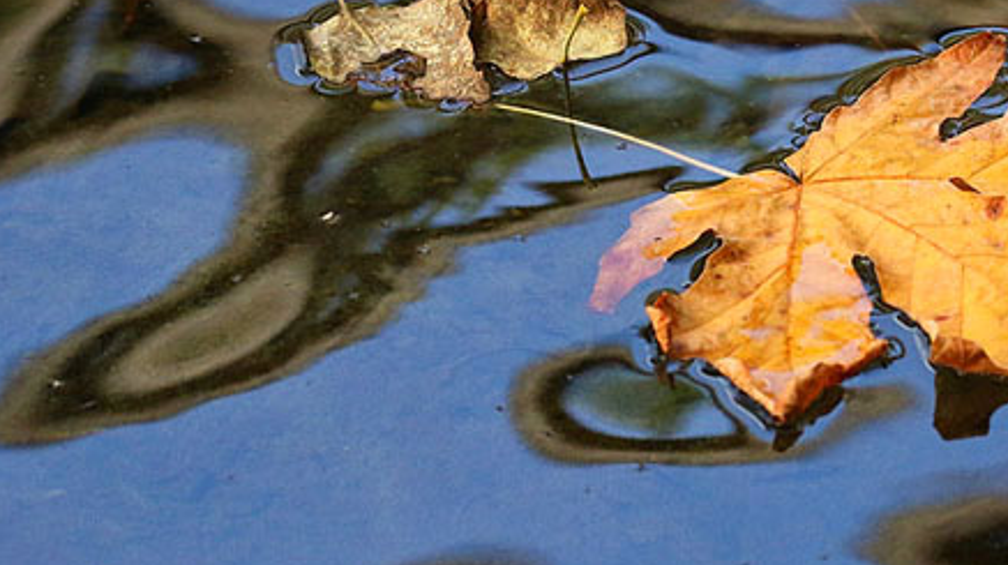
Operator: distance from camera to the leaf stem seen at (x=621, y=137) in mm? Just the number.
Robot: 618
